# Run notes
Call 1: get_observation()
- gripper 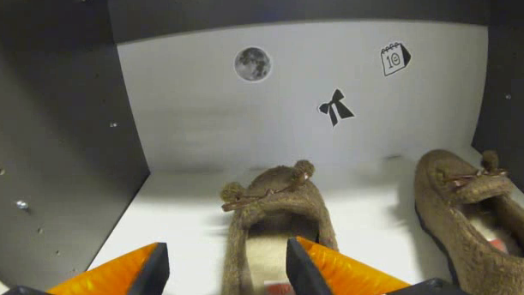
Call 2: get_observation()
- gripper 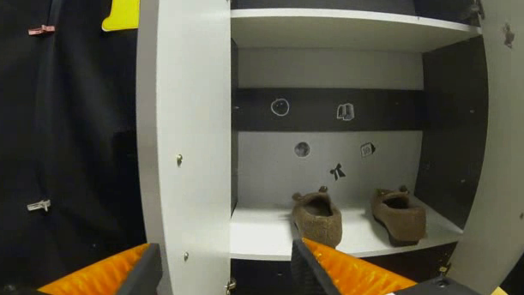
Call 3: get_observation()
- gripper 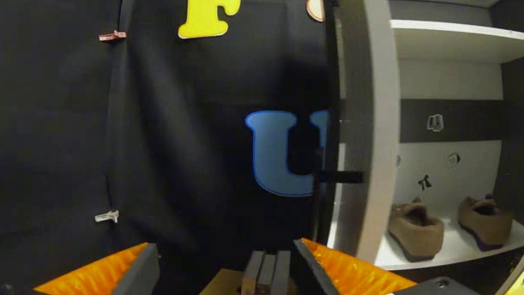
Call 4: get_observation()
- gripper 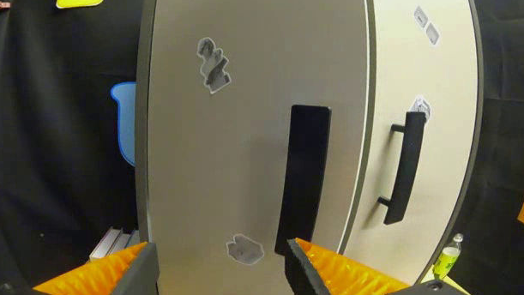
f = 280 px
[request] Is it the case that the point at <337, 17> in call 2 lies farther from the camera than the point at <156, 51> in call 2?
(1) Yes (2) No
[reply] 1
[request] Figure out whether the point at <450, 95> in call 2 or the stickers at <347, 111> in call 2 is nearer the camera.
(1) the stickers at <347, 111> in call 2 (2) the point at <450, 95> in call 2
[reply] 2
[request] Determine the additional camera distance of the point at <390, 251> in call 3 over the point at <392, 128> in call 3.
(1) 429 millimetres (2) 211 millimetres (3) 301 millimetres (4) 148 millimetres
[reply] 3
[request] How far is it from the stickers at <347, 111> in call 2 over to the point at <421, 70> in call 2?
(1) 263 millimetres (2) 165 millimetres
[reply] 1
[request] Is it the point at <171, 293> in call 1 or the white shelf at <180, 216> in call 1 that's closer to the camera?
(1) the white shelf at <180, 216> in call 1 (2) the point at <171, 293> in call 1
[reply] 2
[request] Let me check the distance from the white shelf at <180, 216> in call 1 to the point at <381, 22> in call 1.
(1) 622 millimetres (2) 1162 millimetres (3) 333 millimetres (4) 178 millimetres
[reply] 3
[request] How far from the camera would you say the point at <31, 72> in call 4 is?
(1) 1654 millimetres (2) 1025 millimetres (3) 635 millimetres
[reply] 3
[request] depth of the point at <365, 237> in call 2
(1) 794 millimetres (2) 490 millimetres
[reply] 2
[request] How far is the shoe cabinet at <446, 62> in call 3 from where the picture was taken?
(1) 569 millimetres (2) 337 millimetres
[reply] 1
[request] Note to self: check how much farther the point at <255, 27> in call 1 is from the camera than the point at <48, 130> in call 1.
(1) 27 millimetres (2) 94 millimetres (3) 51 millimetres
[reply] 2
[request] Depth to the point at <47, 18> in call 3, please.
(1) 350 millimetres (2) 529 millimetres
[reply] 2
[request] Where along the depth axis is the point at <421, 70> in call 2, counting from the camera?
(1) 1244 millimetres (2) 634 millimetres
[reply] 2
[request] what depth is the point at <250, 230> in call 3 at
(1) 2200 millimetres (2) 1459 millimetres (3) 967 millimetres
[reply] 3
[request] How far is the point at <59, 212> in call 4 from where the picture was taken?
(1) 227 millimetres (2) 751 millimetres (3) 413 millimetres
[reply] 2
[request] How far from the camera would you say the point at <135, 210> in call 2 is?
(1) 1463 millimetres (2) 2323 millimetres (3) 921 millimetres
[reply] 3
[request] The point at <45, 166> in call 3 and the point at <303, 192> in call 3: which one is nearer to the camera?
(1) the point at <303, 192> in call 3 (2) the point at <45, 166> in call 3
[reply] 2
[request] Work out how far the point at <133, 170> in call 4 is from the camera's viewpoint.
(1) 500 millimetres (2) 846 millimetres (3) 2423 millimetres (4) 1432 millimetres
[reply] 2
